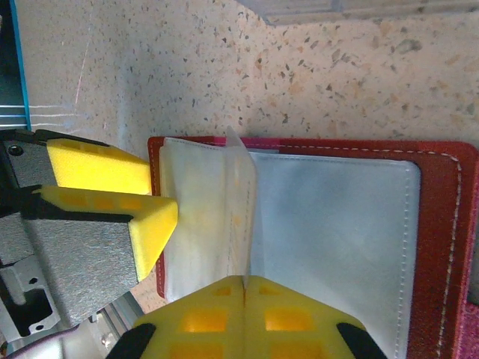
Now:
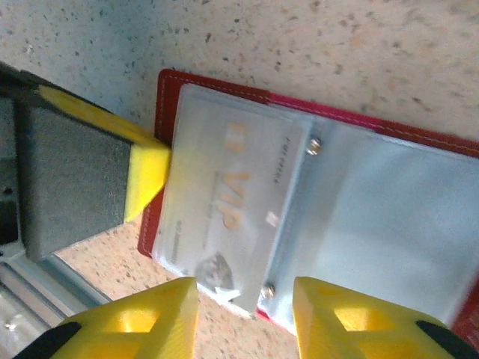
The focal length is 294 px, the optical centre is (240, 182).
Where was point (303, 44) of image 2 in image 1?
[255, 98]
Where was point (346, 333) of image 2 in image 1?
on the gripper
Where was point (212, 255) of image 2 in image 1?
hidden
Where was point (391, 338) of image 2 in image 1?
on the gripper
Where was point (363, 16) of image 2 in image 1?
[296, 65]
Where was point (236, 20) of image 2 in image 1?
[209, 85]
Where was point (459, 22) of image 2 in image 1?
[383, 55]
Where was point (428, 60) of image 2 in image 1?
[361, 100]
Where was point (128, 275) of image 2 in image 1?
hidden
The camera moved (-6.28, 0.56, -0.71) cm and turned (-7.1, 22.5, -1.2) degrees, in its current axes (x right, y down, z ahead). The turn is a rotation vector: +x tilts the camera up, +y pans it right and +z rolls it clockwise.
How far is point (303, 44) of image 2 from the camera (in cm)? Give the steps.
Same point in image 1: (255, 98)
Lens distortion: small
Without the rotation = (255, 98) rotated by (7.1, -22.5, 1.2) degrees = (136, 49)
Disparity in x = 136 - 303 = -167 px
Pixels from centre = 136 - 240 = -104 px
Depth = (focal length * move right - pixels from centre * move ahead) / disparity = (294 * (-6.28) - (-104) * (-0.71)) / (-167) = (-1846.32 - 73.84) / (-167) = -1920.16 / (-167) = 11.5 cm
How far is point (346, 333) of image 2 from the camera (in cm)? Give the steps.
Same point in image 1: it moves with the camera, so can't triangulate
Depth ≈ 5.9 cm
